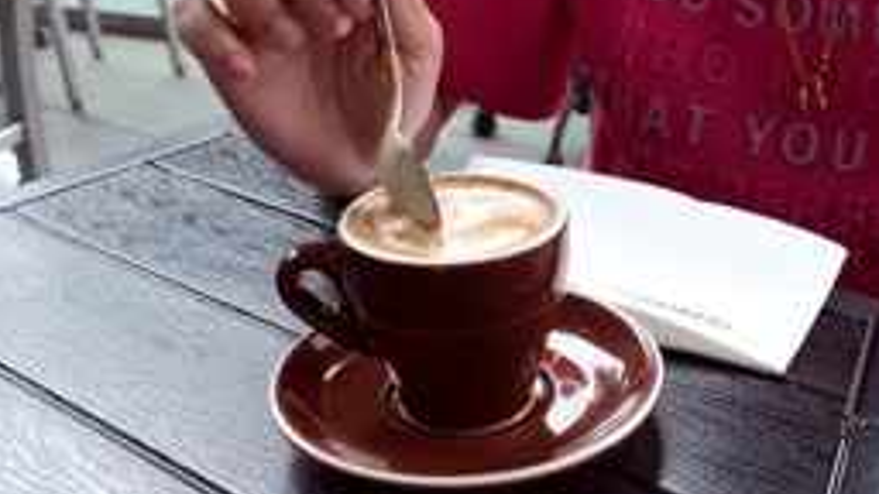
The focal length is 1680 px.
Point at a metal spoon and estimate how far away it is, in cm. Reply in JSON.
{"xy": [396, 145], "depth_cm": 65.6}
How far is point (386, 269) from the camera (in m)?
0.566
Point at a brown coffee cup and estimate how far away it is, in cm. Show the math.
Location: (444, 296)
Endpoints: (279, 279), (557, 307)
Size in the image = sqrt((557 - 279)**2 + (307 - 279)**2) = 279 px
True size ~ 9.7 cm
Distance from the camera = focal length * true size / size in the image = 1680 * 9.7 / 279 = 58.4 cm
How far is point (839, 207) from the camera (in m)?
0.863
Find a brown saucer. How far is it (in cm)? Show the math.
Location: (496, 457)
Endpoints: (279, 427), (660, 389)
Size in the image = sqrt((660 - 279)**2 + (427 - 389)**2) = 383 px
True size ~ 14.1 cm
Distance from the camera = focal length * true size / size in the image = 1680 * 14.1 / 383 = 61.8 cm
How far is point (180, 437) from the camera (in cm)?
62.0
